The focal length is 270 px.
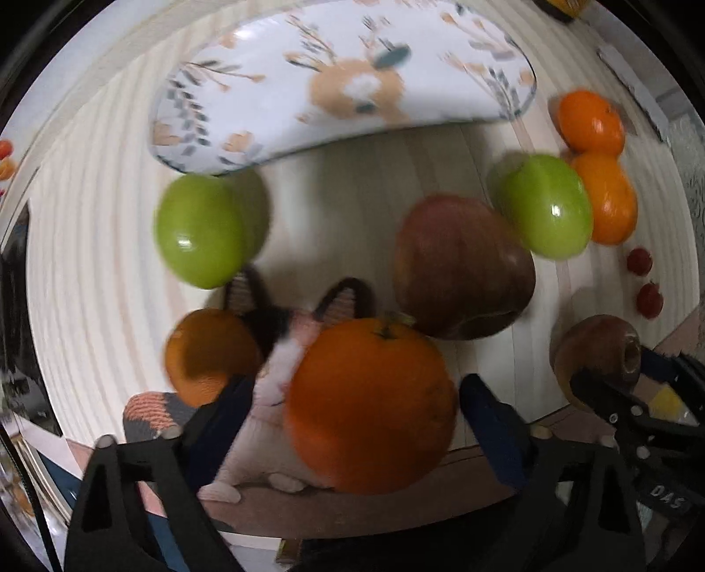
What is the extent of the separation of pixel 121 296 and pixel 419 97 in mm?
232

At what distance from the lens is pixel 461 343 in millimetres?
131

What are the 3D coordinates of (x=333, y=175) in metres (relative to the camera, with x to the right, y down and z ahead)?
(-0.011, -0.064, 0.130)

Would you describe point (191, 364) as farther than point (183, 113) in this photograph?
No

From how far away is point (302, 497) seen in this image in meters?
0.140

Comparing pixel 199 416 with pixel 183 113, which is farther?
pixel 183 113

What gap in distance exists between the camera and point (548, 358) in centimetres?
12.9

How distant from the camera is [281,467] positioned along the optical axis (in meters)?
0.139

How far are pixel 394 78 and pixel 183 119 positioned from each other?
0.137 m

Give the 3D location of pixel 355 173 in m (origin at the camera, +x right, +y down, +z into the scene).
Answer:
(0.001, -0.065, 0.129)

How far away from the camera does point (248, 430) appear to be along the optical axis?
138 millimetres

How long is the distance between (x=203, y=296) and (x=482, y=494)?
0.222 meters

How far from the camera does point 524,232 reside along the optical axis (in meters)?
0.103

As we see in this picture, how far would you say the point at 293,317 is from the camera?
134 millimetres

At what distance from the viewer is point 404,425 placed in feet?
0.256

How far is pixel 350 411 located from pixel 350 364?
0.054 ft

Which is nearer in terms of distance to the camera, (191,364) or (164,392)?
(191,364)

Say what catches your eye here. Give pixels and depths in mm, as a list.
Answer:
- big orange (370, 404): 80 mm
